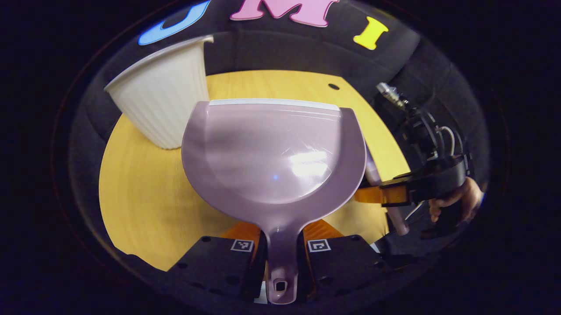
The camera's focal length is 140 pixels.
[request] quick check: pixel (297, 231) or pixel (328, 147) closer to cam?
[reply] Pixel (297, 231)
[request] What is the distance between pixel (211, 238) and pixel (264, 166), measured point to point?
[reply] Around 0.103 meters
[request] is the empty dustpan seen at (274, 153) closer than 0.068 meters to the camera
Yes or no?
[reply] No
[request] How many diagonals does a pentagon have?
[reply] A pentagon has five diagonals.
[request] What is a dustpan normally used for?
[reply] Collecting swept-up dirt
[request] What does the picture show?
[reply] A gripper holds a pale purple dustpan over a wooden-looking table, with a white bin to the left, another gripper to the right and colorful letters on a dark surface behind.
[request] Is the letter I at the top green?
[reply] No, the letter I is yellow.
